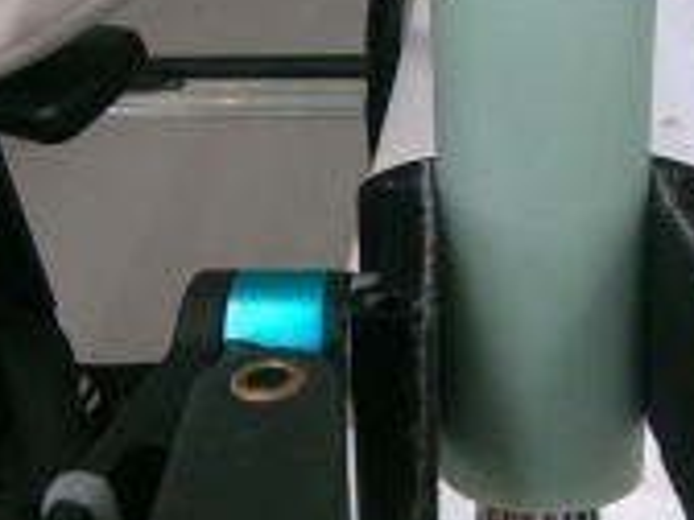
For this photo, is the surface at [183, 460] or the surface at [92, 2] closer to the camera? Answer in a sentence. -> Between the surface at [183, 460] and the surface at [92, 2], the lens is nearest to the surface at [183, 460].
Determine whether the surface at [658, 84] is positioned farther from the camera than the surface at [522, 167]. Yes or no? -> yes
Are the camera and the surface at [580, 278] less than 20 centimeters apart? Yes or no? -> yes
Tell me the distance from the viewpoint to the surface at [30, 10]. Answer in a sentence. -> The distance between the lens and the surface at [30, 10] is 44.4 centimeters.
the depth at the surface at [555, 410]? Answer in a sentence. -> Judging by eye, the surface at [555, 410] is 9.3 centimeters from the camera.
